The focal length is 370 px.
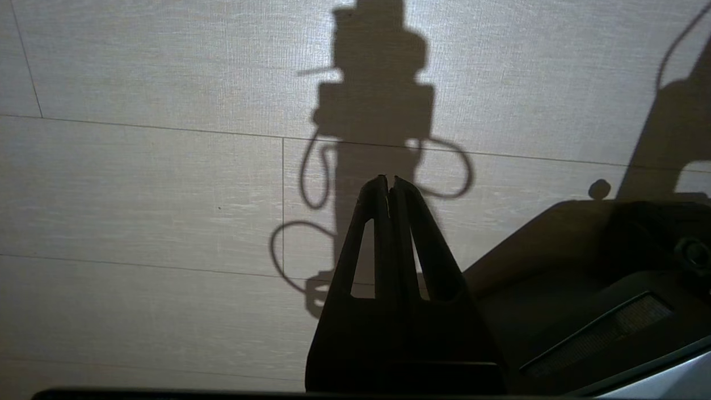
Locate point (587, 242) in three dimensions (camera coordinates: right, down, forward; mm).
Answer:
(301, 55, 474)

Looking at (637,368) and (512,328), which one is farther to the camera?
(512,328)

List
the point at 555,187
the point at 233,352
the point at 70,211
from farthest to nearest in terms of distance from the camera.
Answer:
the point at 233,352, the point at 70,211, the point at 555,187

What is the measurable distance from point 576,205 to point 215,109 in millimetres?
451

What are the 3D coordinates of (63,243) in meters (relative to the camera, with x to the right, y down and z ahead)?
(-0.405, 0.061, 0.504)

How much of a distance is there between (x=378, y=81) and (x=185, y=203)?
0.285 meters

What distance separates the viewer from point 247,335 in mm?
552

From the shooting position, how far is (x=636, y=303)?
0.926ft

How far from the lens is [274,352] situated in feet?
1.852

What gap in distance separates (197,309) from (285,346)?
142 millimetres

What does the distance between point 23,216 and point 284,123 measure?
0.386m

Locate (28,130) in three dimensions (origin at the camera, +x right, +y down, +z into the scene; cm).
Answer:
(-39.5, -8.4, 44.2)

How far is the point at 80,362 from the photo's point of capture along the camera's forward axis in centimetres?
59.2

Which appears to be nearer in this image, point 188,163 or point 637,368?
point 637,368

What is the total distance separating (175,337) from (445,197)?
0.458 meters

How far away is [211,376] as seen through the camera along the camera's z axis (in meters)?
0.592

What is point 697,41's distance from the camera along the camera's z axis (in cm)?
38.2

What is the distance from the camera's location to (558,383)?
28.0 centimetres

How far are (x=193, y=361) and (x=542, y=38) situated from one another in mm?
653

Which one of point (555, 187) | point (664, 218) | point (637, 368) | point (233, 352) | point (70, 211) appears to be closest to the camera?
point (637, 368)

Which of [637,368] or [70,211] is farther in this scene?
[70,211]

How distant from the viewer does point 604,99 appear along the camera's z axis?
407 mm

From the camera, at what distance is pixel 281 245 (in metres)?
0.488
